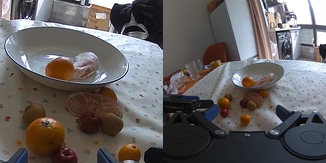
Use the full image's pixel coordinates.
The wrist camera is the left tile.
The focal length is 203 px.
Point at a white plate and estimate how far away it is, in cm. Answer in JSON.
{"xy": [33, 51], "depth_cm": 35.6}
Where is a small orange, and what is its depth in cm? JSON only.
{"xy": [129, 153], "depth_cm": 19.8}
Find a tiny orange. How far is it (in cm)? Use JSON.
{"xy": [108, 93], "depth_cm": 28.2}
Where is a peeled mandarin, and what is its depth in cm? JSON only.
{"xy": [93, 104], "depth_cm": 25.8}
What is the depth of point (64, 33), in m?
0.398
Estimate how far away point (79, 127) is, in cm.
23.9
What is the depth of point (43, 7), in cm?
233.1
